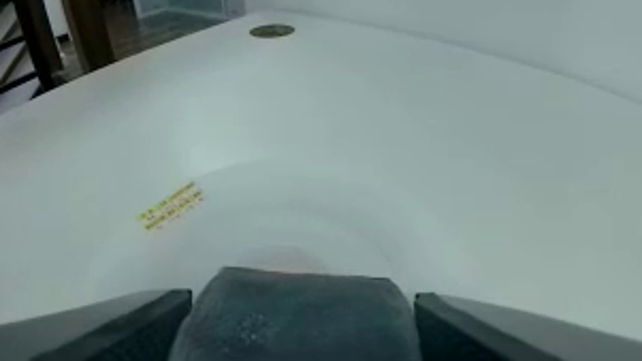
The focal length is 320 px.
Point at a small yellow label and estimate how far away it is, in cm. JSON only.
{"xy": [171, 206], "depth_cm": 17.3}
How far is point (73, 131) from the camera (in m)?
0.243
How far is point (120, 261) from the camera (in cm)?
14.5
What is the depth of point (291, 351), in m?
0.073
